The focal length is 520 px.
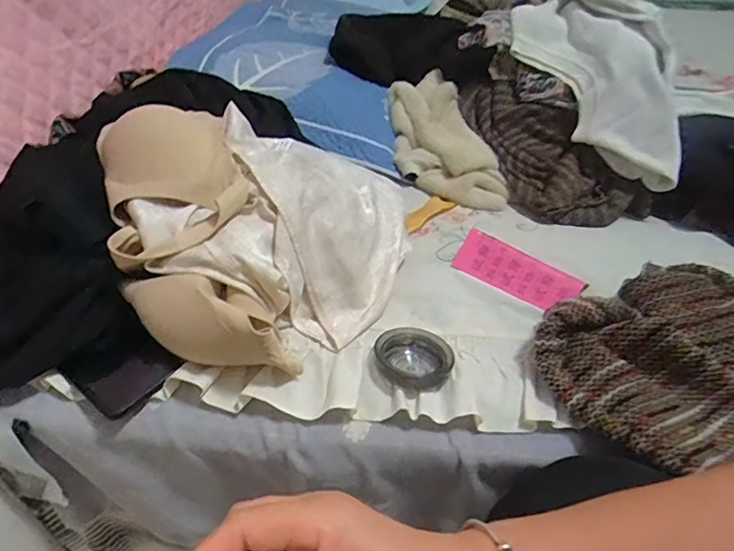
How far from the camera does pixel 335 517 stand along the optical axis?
24.9 centimetres

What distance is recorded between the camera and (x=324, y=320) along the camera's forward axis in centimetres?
53.5

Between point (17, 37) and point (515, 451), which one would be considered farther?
point (17, 37)

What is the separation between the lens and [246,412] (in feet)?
1.51

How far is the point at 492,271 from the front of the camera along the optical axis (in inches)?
24.11

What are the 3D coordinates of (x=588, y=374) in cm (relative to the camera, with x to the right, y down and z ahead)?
(19.7, 8.8, 46.2)

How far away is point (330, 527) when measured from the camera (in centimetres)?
24.3

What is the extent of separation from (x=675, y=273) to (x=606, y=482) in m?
0.23

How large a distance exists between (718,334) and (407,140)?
1.642 ft

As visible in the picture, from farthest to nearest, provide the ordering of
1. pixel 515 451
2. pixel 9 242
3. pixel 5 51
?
pixel 5 51 → pixel 9 242 → pixel 515 451

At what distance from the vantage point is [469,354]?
1.700ft

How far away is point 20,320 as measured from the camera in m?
0.48

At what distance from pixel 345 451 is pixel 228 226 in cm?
23.0

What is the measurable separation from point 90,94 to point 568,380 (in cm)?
69.6

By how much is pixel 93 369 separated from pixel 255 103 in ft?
1.44

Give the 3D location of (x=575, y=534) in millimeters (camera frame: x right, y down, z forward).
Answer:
(116, 144, 290)

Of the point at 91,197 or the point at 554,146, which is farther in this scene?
the point at 554,146

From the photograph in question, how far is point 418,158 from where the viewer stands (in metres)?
0.78

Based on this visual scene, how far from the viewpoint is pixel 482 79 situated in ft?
2.97

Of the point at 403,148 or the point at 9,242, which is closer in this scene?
the point at 9,242

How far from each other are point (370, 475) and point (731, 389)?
325 millimetres

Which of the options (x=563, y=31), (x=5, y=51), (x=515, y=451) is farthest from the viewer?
(x=563, y=31)

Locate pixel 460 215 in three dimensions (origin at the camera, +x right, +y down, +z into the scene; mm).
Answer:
(132, -84, 731)
